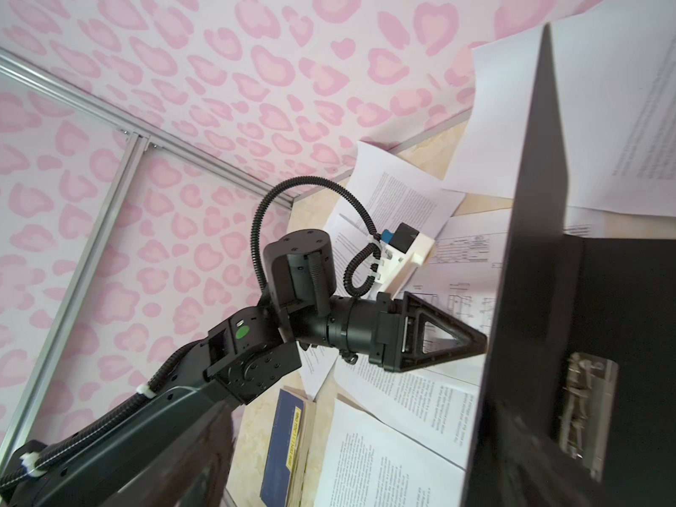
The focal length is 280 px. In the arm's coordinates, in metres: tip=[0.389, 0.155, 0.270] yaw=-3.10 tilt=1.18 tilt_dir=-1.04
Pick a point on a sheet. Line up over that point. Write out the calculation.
Sheet: at (380, 469)
Spot straight below the gripper: (575, 413)
Offset right in the image: about -0.242 m
Offset up in the image: about -0.059 m
Image right, in the arm's axes = (cos(yaw), sin(yaw)) = (cos(-3.10), sin(-3.10)) = (-0.999, -0.042)
Image up, in the arm's axes = (-sin(yaw), cos(yaw)) = (0.042, -0.999)
Move = offset right * image right + offset up * image up = -0.242 * (-0.999, -0.042) + (-0.059) * (0.042, -0.999) = (0.239, 0.069) m
Goal = tip + move = (0.389, 0.155) + (0.239, 0.069) = (0.628, 0.224) m
Distance to move = sqrt(0.239^2 + 0.069^2) = 0.249 m
Already lined up (within 0.02 m)? 0.249 >= 0.02, so no
